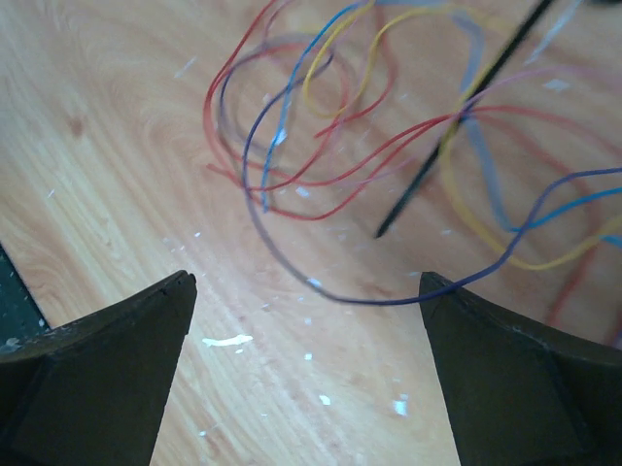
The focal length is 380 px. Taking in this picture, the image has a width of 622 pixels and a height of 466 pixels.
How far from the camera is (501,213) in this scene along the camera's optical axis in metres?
0.205

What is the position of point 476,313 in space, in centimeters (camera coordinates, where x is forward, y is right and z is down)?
(10.0, 4.5, 2.2)

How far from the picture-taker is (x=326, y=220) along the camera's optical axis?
0.233m

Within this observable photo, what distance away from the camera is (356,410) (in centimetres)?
21.8

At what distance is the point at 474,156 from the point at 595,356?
163mm

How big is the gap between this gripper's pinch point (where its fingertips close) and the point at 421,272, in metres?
0.097

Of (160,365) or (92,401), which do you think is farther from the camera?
(160,365)

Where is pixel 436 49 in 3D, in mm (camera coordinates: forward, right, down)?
(223, 76, -108)

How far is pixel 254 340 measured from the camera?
23.9 cm

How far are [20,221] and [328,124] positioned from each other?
0.862 ft

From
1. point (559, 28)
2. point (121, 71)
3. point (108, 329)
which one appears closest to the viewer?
point (108, 329)

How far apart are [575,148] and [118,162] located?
0.297 metres

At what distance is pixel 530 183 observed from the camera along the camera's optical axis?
7.99 inches

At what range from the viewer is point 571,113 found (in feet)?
0.657

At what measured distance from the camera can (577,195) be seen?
196mm

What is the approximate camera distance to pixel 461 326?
0.362ft

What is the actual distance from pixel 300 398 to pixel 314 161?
14.6cm

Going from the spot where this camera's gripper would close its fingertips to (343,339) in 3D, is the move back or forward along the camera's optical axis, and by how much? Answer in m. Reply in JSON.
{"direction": "forward", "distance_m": 0.075}

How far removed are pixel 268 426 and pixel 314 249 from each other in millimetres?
113

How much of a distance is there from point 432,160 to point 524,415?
0.163m

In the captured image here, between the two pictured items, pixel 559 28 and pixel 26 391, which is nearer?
pixel 26 391

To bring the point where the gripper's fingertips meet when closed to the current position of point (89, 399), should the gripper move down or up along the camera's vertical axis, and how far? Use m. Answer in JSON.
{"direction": "down", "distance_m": 0.017}

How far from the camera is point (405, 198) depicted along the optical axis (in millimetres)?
221

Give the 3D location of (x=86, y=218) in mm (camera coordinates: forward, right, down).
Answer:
(286, -169, -9)

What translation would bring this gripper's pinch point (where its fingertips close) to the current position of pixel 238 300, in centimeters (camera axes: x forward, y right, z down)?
(9.6, -3.9, 2.6)

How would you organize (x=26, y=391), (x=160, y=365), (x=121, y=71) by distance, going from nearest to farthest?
1. (x=26, y=391)
2. (x=160, y=365)
3. (x=121, y=71)

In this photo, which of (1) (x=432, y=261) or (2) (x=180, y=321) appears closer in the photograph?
(2) (x=180, y=321)
